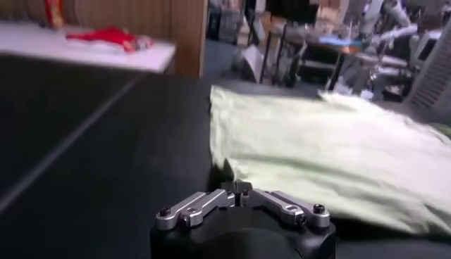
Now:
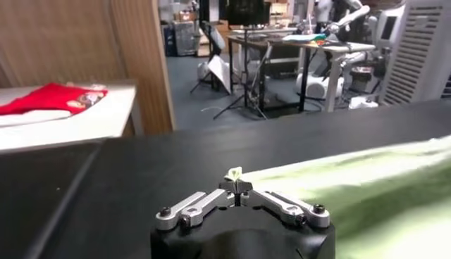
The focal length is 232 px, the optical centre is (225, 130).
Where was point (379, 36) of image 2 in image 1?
[416, 57]
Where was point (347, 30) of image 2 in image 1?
[390, 47]
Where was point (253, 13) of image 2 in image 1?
[297, 9]
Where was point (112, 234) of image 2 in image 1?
[147, 112]
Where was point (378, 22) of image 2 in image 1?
[419, 43]
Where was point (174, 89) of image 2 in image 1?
[207, 68]
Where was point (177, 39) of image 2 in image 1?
[221, 23]
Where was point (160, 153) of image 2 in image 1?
[187, 84]
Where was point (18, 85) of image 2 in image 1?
[84, 25]
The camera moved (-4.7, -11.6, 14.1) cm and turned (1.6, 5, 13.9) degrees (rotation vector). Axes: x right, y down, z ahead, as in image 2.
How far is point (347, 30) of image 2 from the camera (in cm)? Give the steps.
Same point in image 1: (390, 47)
Lens distortion: small
Corrected for the turn = (390, 47) rotated by (-1.6, -5, -13.9) degrees = (338, 26)
Disparity in x = 338 - 347 = -9 px, too small to triangulate
Depth ≈ 248.9 cm
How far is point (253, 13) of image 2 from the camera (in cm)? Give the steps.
Same point in image 1: (297, 9)
Lens distortion: small
Corrected for the turn = (297, 9) rotated by (-1.6, -5, -13.9) degrees = (246, 8)
Disparity in x = 246 - 253 = -7 px, too small to triangulate
Depth ≈ 200.5 cm
